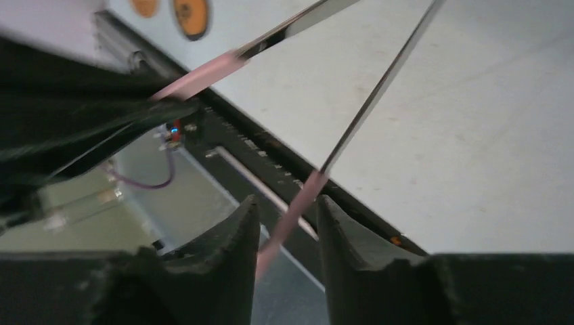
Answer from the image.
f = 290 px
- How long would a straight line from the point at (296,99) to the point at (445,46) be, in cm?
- Around 15.8 cm.
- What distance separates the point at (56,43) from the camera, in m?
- Around 0.613 m.
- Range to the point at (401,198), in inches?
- Around 11.3 in.
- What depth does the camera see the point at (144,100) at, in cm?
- Around 14.4 cm.
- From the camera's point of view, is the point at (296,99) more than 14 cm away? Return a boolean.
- True
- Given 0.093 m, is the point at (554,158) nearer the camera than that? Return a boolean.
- False
